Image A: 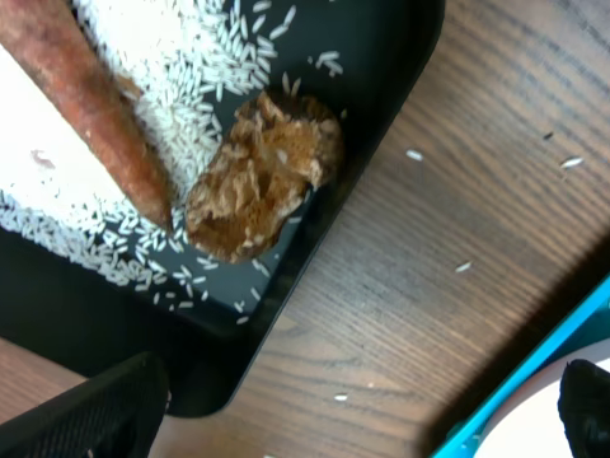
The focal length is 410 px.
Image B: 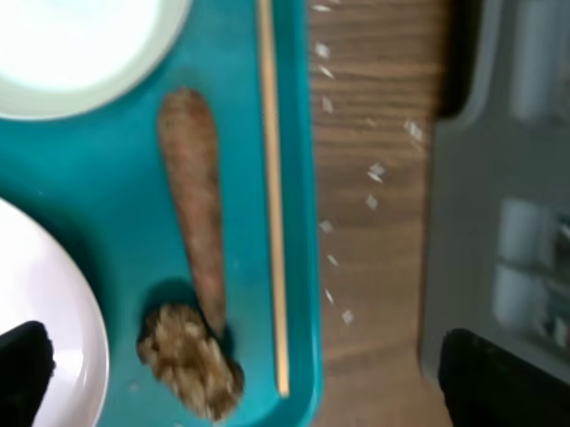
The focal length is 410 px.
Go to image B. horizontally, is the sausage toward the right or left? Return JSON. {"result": "left"}
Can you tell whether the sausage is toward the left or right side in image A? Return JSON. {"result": "left"}
